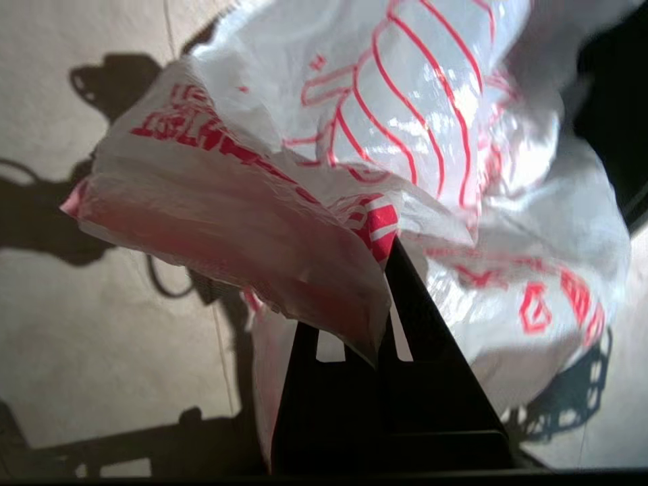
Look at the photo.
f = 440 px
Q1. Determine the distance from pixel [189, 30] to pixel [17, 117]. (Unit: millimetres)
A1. 209 millimetres

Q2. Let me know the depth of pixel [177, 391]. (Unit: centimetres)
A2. 61.1 centimetres

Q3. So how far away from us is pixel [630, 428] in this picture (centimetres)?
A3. 83.3 centimetres

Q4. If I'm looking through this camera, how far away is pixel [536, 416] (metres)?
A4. 0.774 metres

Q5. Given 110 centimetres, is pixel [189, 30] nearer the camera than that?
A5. yes

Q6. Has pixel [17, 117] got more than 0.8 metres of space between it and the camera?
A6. no

